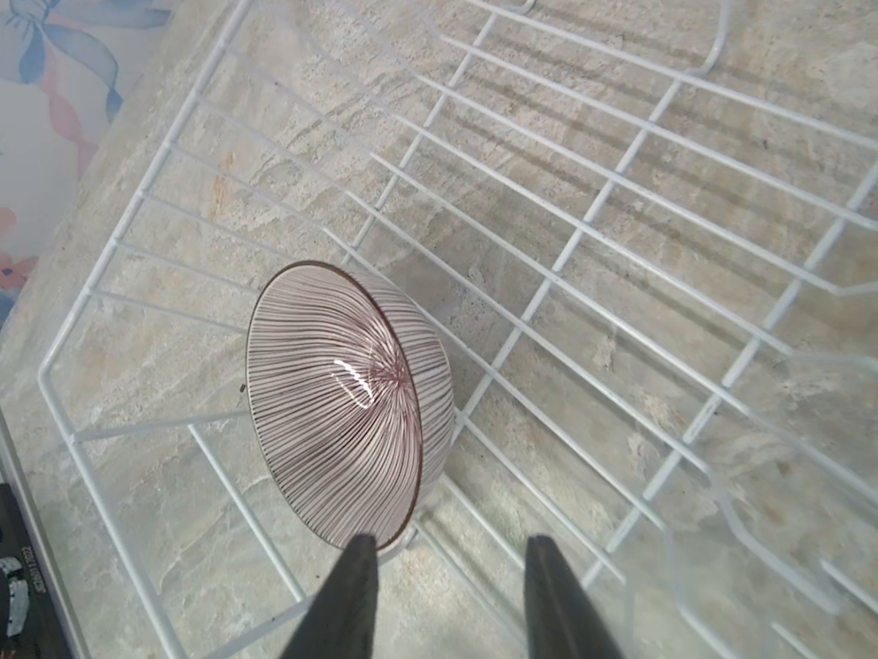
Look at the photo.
<question>Would the dish rack near (832, 602) be left of centre in a horizontally flipped copy of this image?</question>
<answer>yes</answer>
<question>I want a half-size crop that excludes the part of the dish rack near (832, 602). Which half do I discard, right or left?</question>
<answer>right</answer>
